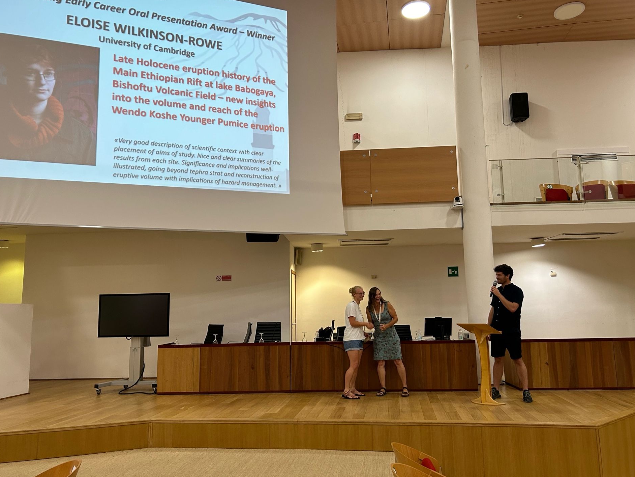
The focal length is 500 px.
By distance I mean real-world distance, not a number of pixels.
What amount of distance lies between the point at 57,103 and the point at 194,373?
3915mm

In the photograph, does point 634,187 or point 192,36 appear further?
point 634,187

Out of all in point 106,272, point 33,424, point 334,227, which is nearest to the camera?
point 33,424

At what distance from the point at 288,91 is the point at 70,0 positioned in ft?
8.47

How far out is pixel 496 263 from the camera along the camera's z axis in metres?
10.2

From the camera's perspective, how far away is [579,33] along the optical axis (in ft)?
33.0

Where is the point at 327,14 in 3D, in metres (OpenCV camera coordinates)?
(0.13, -3.01, 6.74)

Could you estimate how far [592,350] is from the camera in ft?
22.4

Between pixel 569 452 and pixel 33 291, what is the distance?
8.93 m

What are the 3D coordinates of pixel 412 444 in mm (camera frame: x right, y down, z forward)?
(889, 1930, 4737)

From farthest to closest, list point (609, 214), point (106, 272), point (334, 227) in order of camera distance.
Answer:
point (106, 272), point (609, 214), point (334, 227)

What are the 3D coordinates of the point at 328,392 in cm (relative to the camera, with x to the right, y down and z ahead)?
(16, 212, 697)

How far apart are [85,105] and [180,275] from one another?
4.29m

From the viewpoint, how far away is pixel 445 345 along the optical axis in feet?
22.8

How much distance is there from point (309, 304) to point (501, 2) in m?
6.67

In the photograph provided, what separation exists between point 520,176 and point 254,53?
453 cm

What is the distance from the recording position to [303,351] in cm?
712

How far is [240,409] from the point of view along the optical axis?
5.71 meters

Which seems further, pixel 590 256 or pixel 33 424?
pixel 590 256

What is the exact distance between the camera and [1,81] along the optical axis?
5.22 meters

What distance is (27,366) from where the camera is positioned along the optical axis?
7.61 metres

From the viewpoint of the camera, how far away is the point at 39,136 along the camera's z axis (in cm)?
523

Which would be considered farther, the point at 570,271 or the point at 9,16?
the point at 570,271
